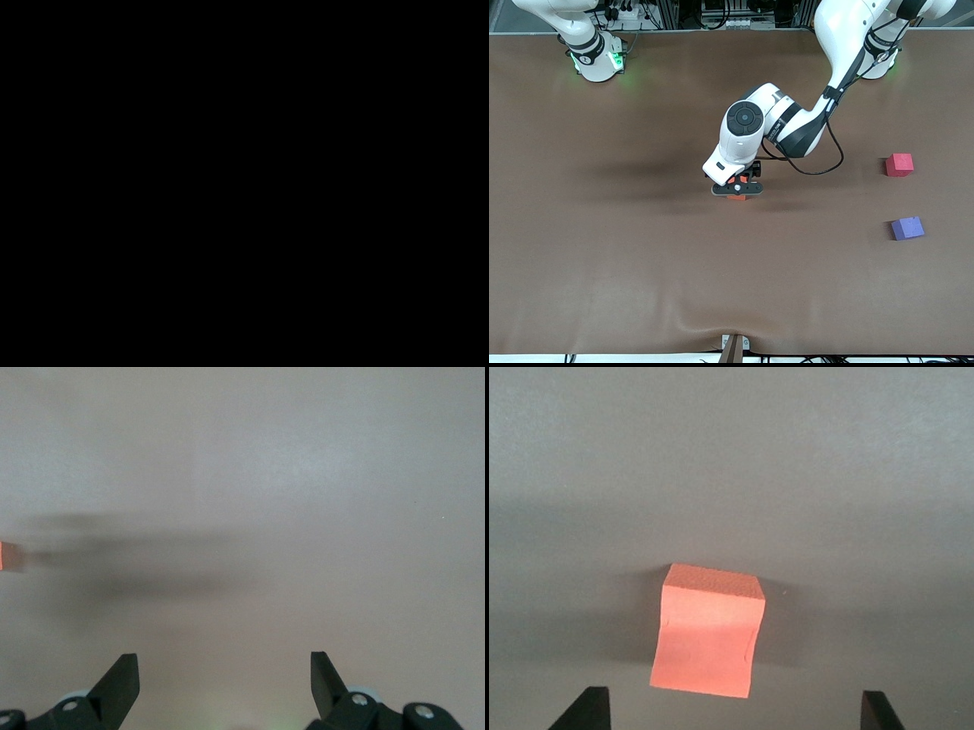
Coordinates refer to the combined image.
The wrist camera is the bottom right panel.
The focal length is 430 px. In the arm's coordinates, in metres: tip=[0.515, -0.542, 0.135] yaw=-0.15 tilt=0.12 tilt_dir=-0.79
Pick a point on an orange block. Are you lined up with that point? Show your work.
Orange block: pixel (707, 631)
Spot straight below the gripper: (731, 642)
Error right in the image ≈ -0.013 m
Error up in the image ≈ 0.007 m
Image right, in the arm's axes = (cos(yaw), sin(yaw)) = (cos(-0.15), sin(-0.15)) = (0.989, -0.149)
Image up, in the arm's axes = (-sin(yaw), cos(yaw)) = (0.149, 0.989)
Move = error right · image right + error up · image up = -0.013 · (0.989, -0.149) + 0.007 · (0.149, 0.989) = (-0.012, 0.009) m
New position = tip + move = (0.515, -0.542) + (-0.012, 0.009) = (0.503, -0.533) m
Length of the move = √((-0.012)² + 0.009²) = 0.015 m
Lined up (within 0.02 m)? 0.015 < 0.02, so yes
